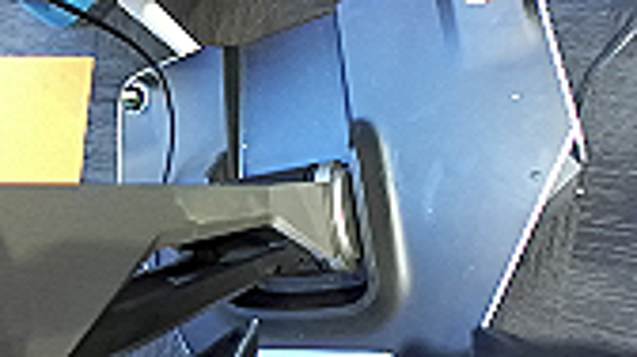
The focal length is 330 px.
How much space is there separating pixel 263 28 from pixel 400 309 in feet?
2.374

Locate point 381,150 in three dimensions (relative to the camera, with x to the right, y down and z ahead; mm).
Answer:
(89, -39, 411)

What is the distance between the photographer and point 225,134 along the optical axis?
0.507 m

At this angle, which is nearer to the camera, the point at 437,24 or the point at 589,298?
the point at 437,24

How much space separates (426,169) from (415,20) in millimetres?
191

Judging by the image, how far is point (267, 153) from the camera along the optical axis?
1.648 ft

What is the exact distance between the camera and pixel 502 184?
36.0cm

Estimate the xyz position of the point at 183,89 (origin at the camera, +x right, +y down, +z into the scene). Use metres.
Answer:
(-0.209, -0.153, 0.551)

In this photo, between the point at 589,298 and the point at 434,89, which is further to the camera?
the point at 589,298

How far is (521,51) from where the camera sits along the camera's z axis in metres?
0.369

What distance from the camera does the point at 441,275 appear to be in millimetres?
371

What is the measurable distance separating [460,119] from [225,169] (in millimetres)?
328

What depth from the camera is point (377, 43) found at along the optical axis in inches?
17.12

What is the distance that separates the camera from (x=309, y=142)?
0.480 metres

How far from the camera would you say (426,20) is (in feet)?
1.356

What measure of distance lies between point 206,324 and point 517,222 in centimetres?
44.7

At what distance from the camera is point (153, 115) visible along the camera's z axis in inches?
22.09

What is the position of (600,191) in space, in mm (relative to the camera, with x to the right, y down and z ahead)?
(527, 19, 594)

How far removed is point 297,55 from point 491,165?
0.329 m

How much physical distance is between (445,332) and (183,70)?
54.2 cm
